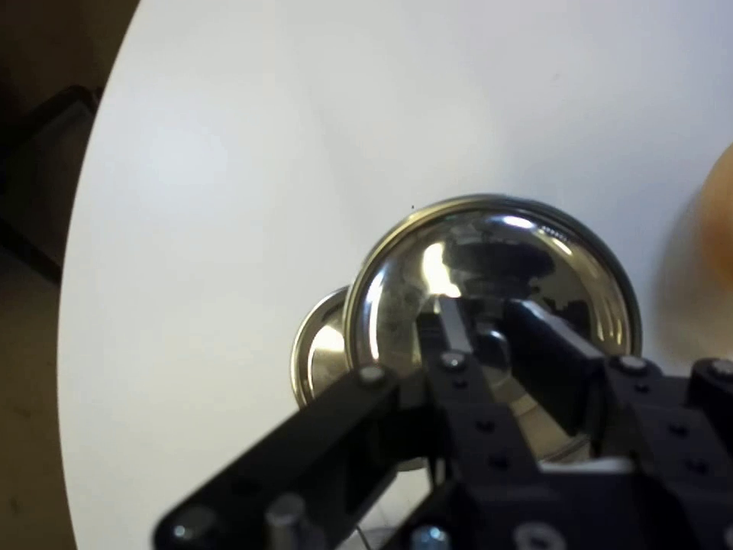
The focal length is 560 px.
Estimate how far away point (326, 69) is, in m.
0.275
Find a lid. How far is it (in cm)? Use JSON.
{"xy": [485, 245], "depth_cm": 18.0}
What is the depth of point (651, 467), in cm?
8.9
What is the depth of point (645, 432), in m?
0.097
